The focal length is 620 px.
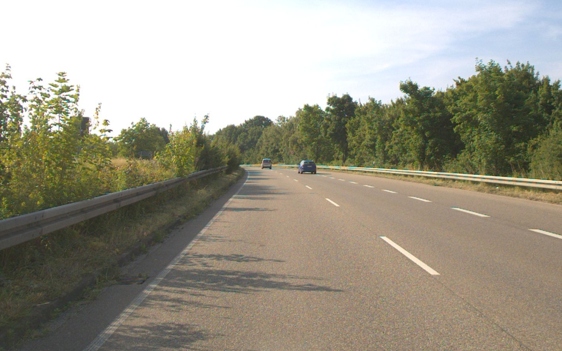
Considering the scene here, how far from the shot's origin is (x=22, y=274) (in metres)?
7.19

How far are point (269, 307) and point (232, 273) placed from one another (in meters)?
1.97

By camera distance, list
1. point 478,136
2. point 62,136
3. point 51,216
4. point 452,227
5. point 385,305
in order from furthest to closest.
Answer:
point 478,136, point 452,227, point 62,136, point 51,216, point 385,305

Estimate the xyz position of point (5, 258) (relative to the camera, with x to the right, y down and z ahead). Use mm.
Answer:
(-3165, 903, 7176)

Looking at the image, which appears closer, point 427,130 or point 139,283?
point 139,283

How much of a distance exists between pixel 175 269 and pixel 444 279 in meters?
3.73

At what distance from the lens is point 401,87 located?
49417mm

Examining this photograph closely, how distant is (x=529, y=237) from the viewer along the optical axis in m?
12.8

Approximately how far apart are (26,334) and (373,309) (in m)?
3.37

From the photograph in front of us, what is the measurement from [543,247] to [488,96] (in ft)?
80.6

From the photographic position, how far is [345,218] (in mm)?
16319

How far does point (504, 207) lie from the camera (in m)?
20.4

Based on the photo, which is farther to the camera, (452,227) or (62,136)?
(452,227)

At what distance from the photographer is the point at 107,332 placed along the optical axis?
5592mm

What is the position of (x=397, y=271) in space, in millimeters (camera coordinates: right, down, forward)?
(1629, 1282, 8672)

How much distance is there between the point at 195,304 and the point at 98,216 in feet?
12.8

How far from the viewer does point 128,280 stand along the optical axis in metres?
8.06

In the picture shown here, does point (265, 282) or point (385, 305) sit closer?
point (385, 305)

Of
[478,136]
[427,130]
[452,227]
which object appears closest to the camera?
[452,227]

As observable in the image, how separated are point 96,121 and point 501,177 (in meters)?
28.3

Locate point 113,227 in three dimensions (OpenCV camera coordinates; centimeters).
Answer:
(-315, 94, 1172)

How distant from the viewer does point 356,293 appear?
7.23 meters

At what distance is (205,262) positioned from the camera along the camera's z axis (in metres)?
9.43
